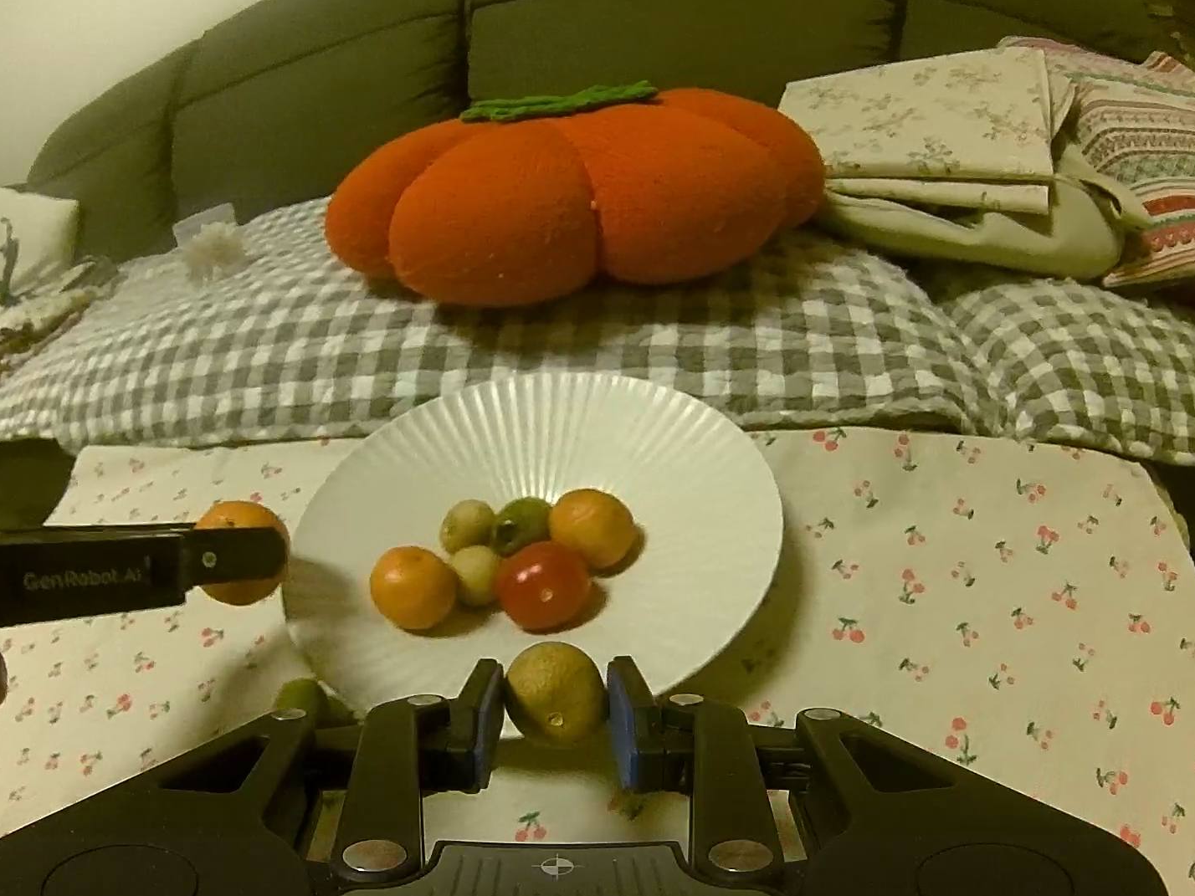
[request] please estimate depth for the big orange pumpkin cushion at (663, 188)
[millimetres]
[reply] 296 mm.
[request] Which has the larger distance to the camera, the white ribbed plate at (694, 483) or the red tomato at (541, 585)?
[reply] The white ribbed plate.
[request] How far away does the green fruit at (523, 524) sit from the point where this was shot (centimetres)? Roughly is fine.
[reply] 27 cm.
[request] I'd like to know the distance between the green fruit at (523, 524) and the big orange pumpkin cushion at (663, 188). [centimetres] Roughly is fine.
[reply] 19 cm.
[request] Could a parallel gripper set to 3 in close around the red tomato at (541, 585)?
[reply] Yes.
